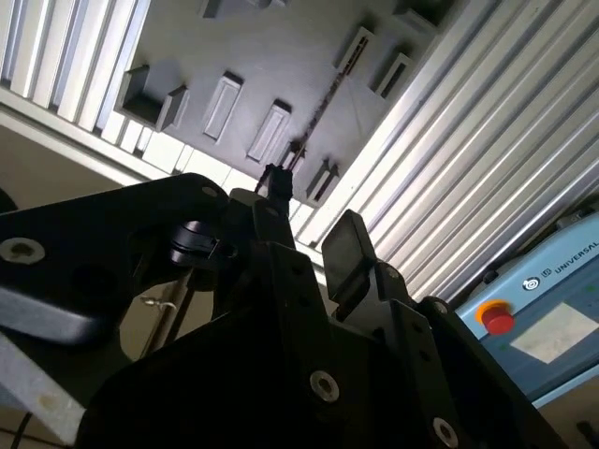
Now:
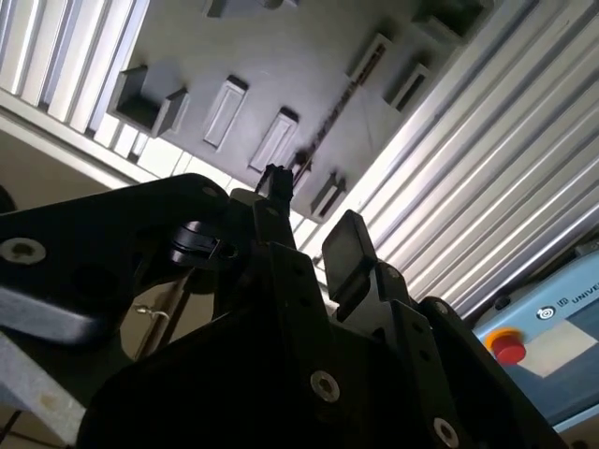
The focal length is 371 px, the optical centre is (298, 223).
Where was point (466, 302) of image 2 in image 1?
[458, 278]
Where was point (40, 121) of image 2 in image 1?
[49, 121]
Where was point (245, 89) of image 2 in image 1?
[241, 84]
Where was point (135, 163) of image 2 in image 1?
[140, 157]
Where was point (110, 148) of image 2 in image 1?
[117, 144]
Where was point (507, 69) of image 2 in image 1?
[483, 55]
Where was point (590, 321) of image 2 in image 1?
[573, 290]
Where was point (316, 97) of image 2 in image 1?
[307, 89]
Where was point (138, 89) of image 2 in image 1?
[140, 87]
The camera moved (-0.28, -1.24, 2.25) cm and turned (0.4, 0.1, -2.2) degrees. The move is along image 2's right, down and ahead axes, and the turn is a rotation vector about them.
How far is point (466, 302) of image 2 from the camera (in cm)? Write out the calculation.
In image 1: (458, 278)
Lens distortion: small
Corrected for the turn = (458, 278) rotated by (-0.4, -0.1, 2.2) degrees = (455, 287)
Shift in y = 287 − 302 = -15 px
Pixels from centre = 287 − 223 = 64 px
Depth = (focal length × move down − pixels from centre × move ahead) / shift = (371 × (-1.24) − 64 × 2.25) / (-15) = (-460.04 − 144) / (-15) = -604.04 / (-15) = 40.3 cm
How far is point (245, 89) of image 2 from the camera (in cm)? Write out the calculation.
In image 1: (241, 84)
Lens distortion: small
Corrected for the turn = (241, 84) rotated by (-0.4, -0.1, 2.2) degrees = (246, 85)
Shift in y = 85 − 89 = -4 px, too small to triangulate
Depth by eye ≈ 28.6 cm
